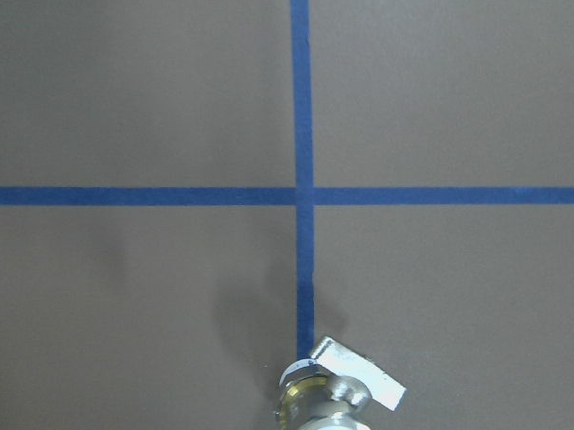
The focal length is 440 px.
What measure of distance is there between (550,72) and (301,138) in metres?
0.147

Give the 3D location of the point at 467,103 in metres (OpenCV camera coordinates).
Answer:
(0.101, -0.062, 0.245)

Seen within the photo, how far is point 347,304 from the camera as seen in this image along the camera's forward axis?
0.247m

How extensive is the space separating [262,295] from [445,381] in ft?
0.388

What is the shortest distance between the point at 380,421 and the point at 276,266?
0.358 feet

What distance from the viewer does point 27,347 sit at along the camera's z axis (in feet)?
0.778

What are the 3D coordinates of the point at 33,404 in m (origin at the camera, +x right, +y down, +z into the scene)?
(-0.139, 0.104, 0.239)

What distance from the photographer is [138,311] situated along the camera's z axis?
240 millimetres

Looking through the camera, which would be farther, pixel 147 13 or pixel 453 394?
pixel 453 394

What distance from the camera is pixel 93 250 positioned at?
0.776ft

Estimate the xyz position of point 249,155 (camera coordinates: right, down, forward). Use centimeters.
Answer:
(-2.1, -3.2, 23.9)

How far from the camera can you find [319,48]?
0.782 feet

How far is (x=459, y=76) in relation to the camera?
24.4 cm

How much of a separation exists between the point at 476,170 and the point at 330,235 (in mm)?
90

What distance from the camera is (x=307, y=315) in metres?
0.246

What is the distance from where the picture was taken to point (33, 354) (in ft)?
0.780

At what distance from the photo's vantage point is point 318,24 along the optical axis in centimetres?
23.7

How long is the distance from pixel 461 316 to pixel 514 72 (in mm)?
141

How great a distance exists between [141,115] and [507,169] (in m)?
0.205
